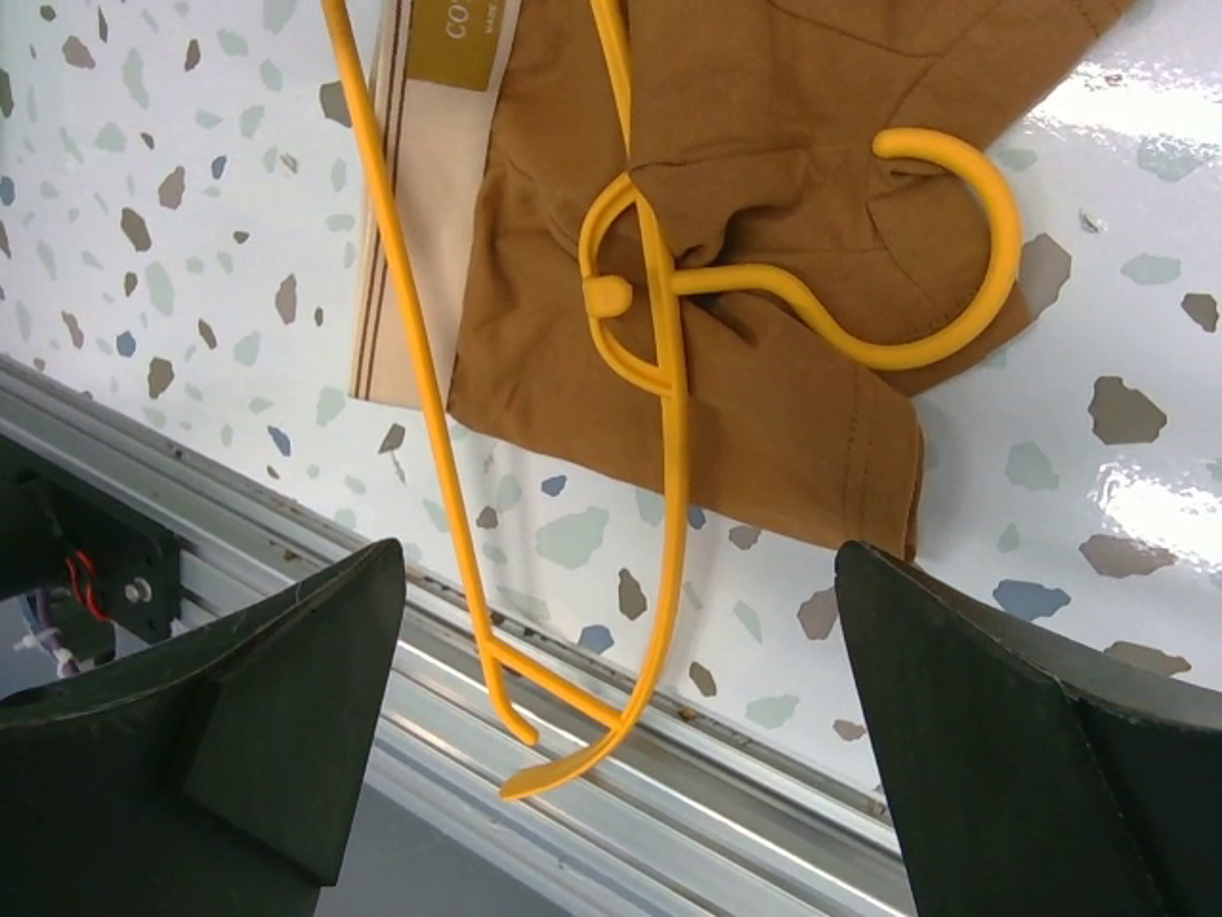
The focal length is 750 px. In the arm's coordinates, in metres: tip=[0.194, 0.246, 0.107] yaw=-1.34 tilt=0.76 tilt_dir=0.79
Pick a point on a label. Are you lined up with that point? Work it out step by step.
Label: pixel (455, 33)
Spot straight below the gripper: (745, 470)
Gap right in the picture ≈ -0.081 m
Gap up in the picture ≈ 0.121 m
Picture right, in the arm's axes = (cos(yaw), sin(yaw)) = (cos(-1.34), sin(-1.34)) = (0.229, -0.973)
Picture up, in the arm's axes = (-sin(yaw), cos(yaw)) = (0.973, 0.229)
Move = gap right × picture right + gap up × picture up = -0.081 × (0.229, -0.973) + 0.121 × (0.973, 0.229) = (0.099, 0.107) m
New position = tip + move = (0.194, 0.246) + (0.099, 0.107) = (0.293, 0.353) m
Length of the move = √(0.099² + 0.107²) = 0.146 m
Lined up (within 0.02 m)? 0.146 ≥ 0.02, so no
